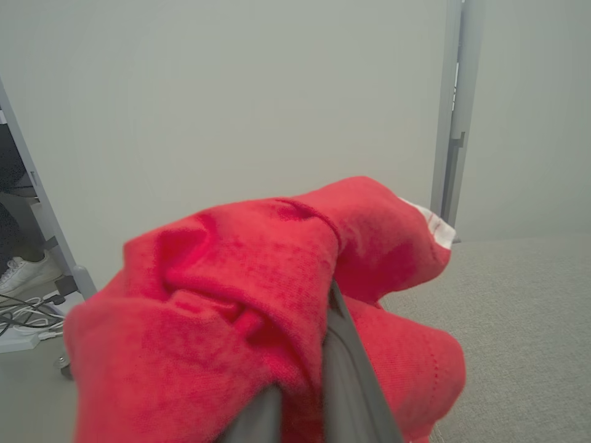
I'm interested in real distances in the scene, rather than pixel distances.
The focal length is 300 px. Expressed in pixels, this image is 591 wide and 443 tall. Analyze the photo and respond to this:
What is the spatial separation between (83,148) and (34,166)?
132mm

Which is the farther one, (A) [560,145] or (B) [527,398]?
(A) [560,145]

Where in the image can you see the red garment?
(201, 308)

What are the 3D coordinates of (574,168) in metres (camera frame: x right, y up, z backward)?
(0.667, 0.126, -0.703)

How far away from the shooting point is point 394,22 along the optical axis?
59.1 cm

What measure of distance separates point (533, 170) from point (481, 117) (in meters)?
0.192

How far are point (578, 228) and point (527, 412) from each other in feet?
2.567

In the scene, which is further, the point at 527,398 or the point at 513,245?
the point at 513,245

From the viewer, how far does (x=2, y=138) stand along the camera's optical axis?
1085mm

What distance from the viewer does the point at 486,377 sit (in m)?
0.253

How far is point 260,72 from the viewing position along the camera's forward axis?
62.4 cm

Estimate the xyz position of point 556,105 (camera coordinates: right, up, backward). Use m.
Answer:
(0.578, 0.257, -0.650)

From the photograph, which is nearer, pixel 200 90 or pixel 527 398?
pixel 527 398

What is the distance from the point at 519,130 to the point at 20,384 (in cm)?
134.8

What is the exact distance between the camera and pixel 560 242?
437 millimetres

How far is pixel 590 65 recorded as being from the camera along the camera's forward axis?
61.6cm

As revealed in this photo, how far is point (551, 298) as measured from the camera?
32.3cm

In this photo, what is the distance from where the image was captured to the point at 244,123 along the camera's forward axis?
66.4 centimetres
